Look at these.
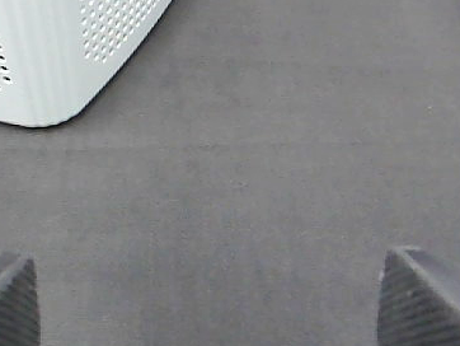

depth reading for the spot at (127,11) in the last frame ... 487 millimeters
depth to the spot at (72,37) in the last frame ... 426 millimeters
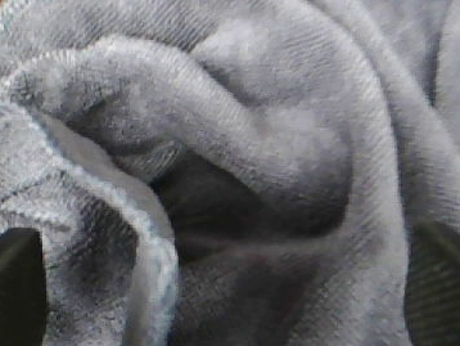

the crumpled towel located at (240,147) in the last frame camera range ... 158 millimeters
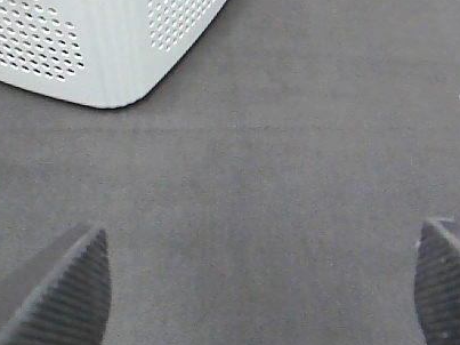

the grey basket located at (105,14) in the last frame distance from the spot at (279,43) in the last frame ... 208 millimeters
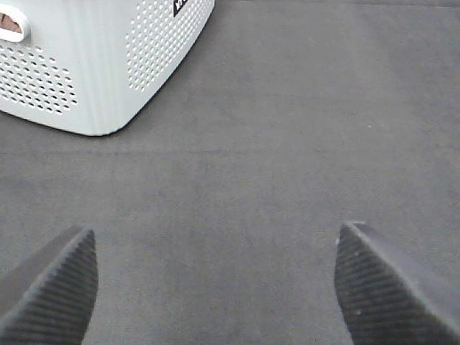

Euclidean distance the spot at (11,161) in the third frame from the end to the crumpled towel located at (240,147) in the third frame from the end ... 54 millimeters
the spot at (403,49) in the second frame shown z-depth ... 186 millimeters
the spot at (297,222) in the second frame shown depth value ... 161 millimeters
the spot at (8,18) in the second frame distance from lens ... 166 millimeters
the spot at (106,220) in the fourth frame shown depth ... 416 millimeters
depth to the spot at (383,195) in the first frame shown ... 469 millimeters
